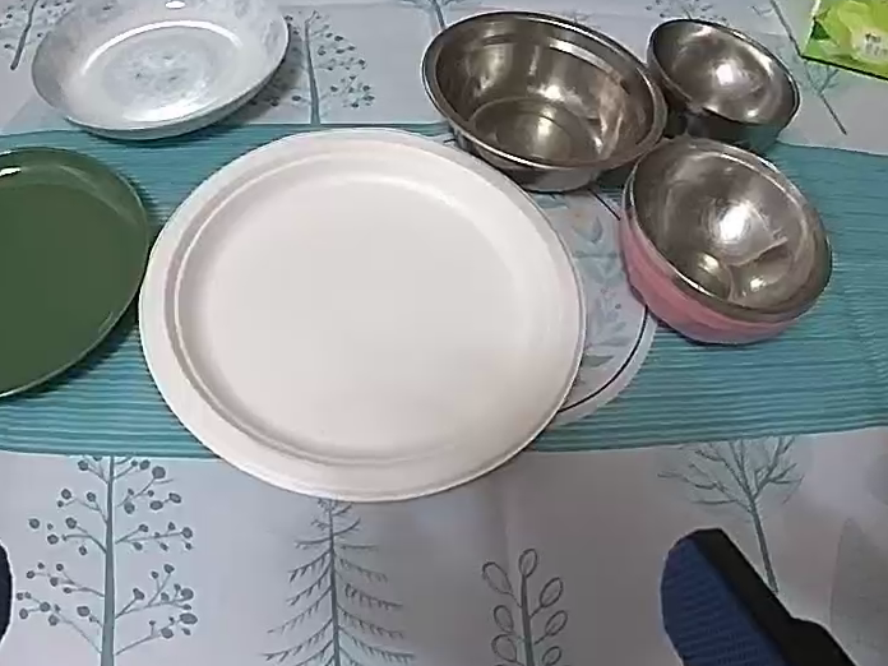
Return the name of the smaller real object: the green plate at 4,281 or the white plate at 361,306.
The green plate
Which side of the image would the green plate at 4,281 move toward on its way to the white plate at 361,306, the left or the right?
Right
Which horizontal direction should the steel bowl at 727,230 be moved so that it is in the centre of the image, not off to one side?
Left
